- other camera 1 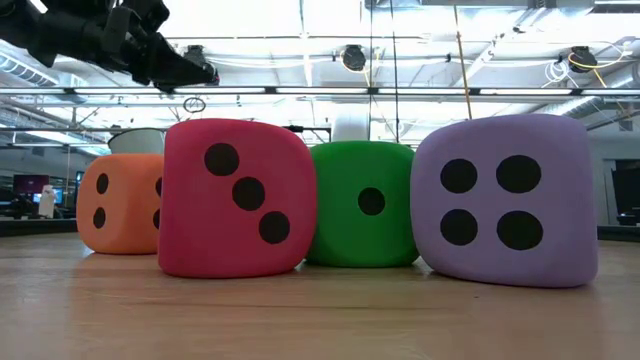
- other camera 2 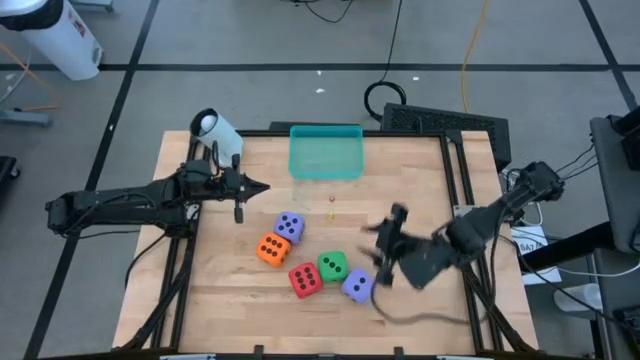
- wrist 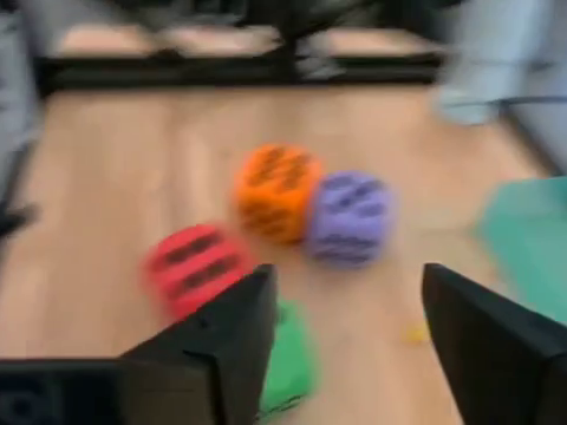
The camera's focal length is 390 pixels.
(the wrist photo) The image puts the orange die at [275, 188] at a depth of 397 mm.
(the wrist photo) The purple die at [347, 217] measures 81 mm across.
